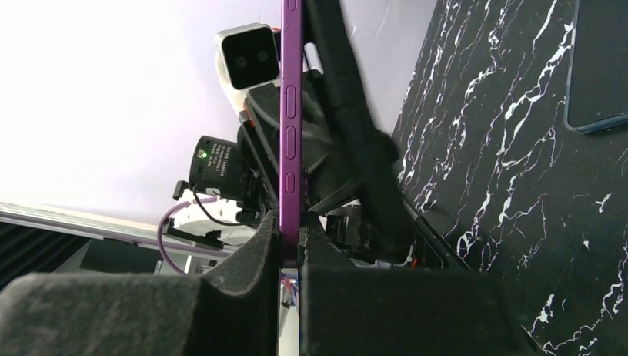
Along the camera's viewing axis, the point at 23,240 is 2836 mm out.
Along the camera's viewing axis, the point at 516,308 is 317 mm out.
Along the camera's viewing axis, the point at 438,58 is 608 mm out.
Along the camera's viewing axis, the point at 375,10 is 712 mm out.
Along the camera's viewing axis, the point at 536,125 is 345 mm out.
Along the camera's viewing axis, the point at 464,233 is 420 mm out.
